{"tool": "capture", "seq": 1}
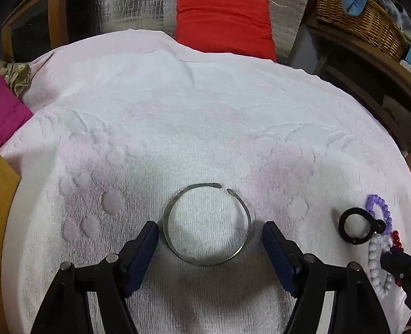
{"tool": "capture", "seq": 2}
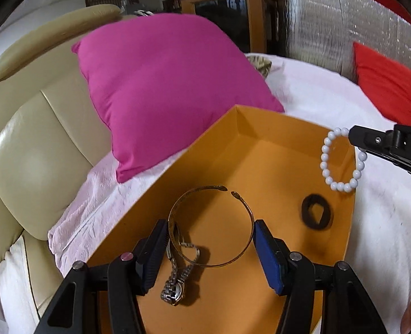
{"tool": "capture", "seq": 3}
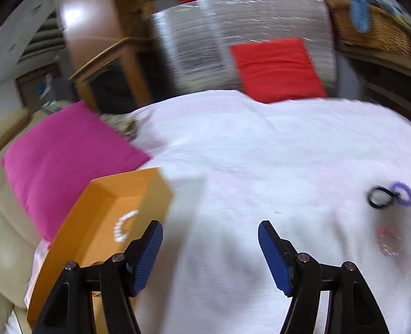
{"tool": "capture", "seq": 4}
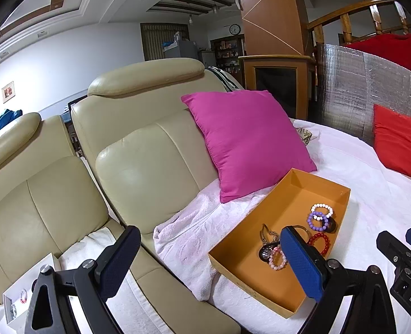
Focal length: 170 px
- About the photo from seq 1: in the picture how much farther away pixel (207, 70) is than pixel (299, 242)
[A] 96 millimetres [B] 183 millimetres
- B
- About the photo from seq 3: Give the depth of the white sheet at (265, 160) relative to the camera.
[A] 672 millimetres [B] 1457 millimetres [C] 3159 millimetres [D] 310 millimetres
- D
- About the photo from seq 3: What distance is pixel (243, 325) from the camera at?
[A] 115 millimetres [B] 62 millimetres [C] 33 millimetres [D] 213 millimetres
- A
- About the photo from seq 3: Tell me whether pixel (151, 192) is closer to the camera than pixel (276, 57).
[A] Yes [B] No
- A
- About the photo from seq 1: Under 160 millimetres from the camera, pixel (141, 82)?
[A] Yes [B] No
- B
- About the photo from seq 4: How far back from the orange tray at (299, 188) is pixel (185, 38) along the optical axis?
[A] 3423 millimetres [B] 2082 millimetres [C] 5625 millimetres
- A
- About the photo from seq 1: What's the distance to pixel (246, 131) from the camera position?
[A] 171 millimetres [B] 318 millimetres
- A
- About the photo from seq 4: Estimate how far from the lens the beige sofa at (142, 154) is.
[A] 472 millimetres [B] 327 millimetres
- A
